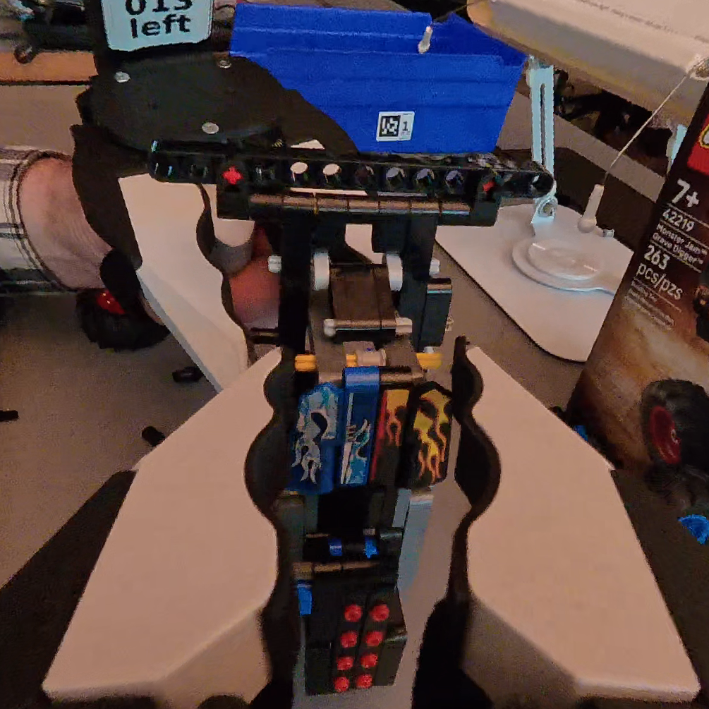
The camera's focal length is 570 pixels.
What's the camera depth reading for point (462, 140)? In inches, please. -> 26.6
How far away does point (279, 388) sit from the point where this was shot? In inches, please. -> 4.6
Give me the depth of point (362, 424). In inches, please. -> 5.2
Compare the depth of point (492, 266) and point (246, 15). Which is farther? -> point (246, 15)
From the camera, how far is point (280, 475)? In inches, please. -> 4.1
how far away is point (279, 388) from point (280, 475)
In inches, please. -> 0.8
